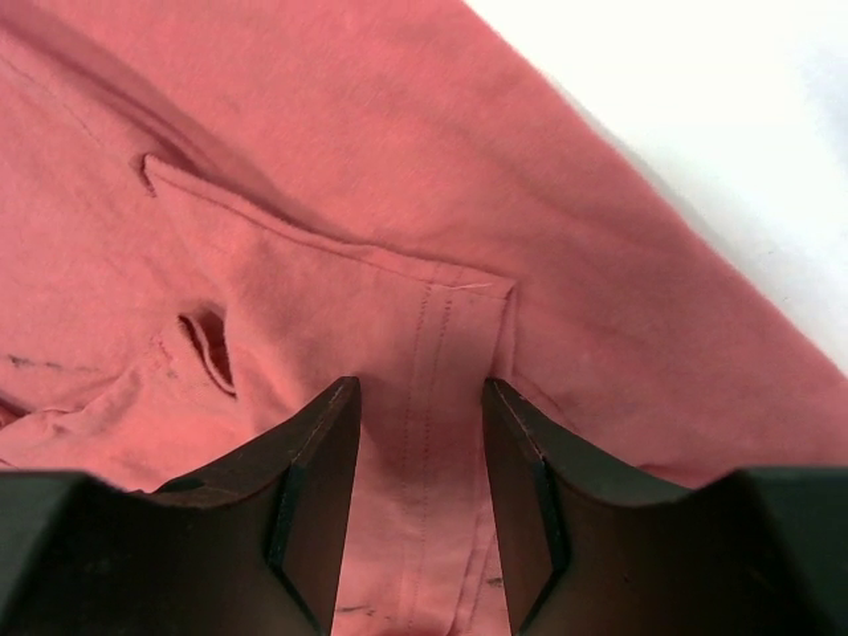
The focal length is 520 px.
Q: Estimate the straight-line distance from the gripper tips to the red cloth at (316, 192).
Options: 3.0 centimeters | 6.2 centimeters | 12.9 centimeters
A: 6.2 centimeters
